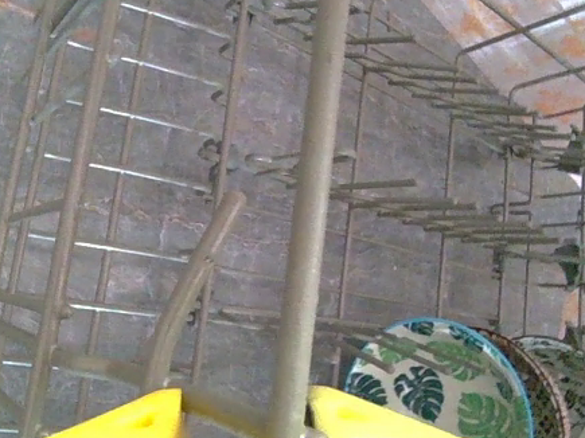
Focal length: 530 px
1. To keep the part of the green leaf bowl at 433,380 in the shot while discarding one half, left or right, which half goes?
left
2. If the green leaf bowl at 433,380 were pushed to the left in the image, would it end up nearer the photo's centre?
yes
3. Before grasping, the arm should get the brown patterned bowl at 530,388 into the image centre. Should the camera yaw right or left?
right
